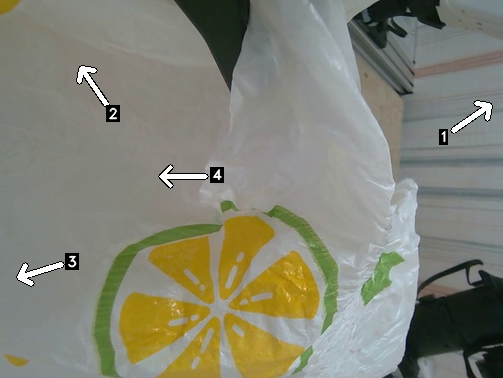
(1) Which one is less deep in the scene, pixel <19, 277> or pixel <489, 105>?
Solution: pixel <19, 277>
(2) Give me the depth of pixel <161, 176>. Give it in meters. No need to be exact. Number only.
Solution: 0.27
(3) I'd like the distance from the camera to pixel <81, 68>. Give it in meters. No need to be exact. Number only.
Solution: 0.23
